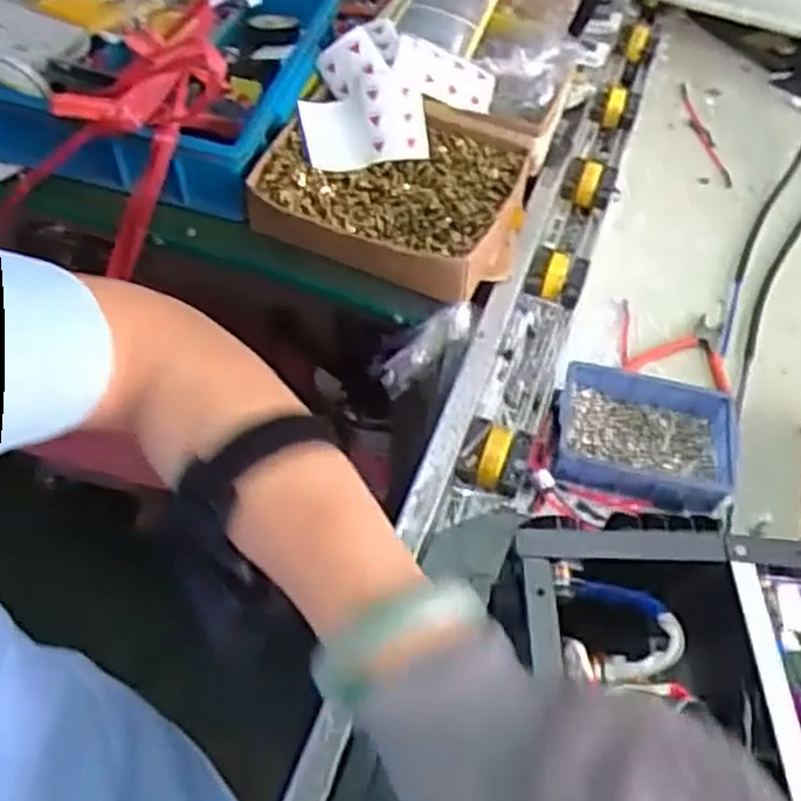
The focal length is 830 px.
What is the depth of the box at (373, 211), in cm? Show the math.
Opposite edges: (259, 157), (515, 250)
True size ~ 24.7 cm
Size in pixels = sqrt((515 - 259)**2 + (250 - 157)**2) = 272 px
Distance from the camera = focal length * true size / size in pixels = 830 * 24.7 / 272 = 75.4 cm
